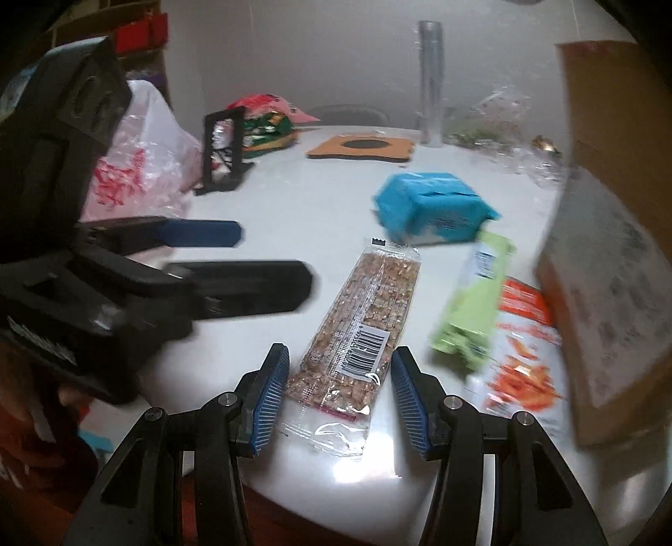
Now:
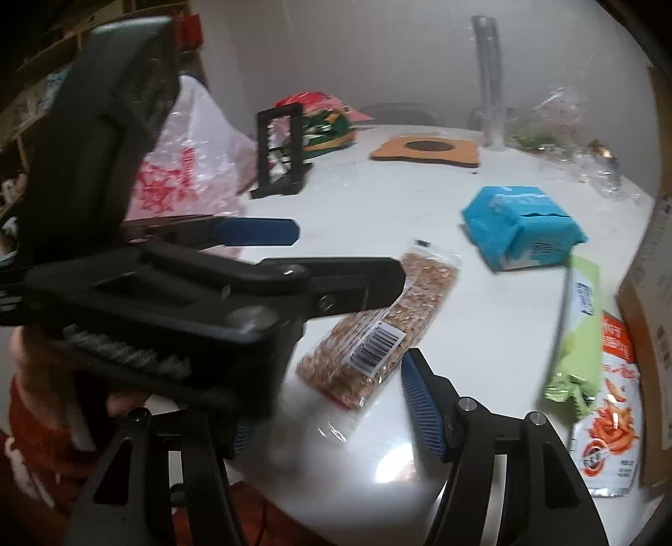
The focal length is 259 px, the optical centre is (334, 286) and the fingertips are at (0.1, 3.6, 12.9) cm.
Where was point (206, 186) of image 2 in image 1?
[154, 183]
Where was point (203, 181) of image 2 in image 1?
[150, 179]
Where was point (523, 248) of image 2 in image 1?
[424, 224]
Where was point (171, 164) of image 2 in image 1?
[124, 163]
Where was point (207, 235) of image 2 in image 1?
[152, 236]
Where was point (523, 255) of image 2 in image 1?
[425, 230]
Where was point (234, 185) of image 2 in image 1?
[178, 183]
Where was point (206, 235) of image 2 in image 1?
[150, 236]
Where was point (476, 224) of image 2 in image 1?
[383, 207]
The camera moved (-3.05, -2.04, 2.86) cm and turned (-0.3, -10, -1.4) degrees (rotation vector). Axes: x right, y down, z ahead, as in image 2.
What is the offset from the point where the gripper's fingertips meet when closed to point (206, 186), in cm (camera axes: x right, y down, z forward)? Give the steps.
Match in image 1: (154, 183)
Lens distortion: too large to triangulate
Depth by eye ≈ 23.3 cm
Right of the camera ≈ -13.4 cm
Down from the camera ≈ -10.5 cm
Offset = (right, down, depth) − fingertips = (-13.4, -10.5, 23.3) − (0.1, 3.6, 12.9) = (-13.5, -14.1, 10.4) cm
Between the fingers? no
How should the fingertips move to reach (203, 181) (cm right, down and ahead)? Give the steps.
Match in image 1: (150, 179)
Lens distortion: too large to triangulate
Depth by eye ≈ 23.1 cm
Right of the camera ≈ -13.9 cm
Down from the camera ≈ -11.1 cm
Offset = (right, down, depth) − fingertips = (-13.9, -11.1, 23.1) − (0.1, 3.6, 12.9) = (-14.0, -14.7, 10.2) cm
Between the fingers? no
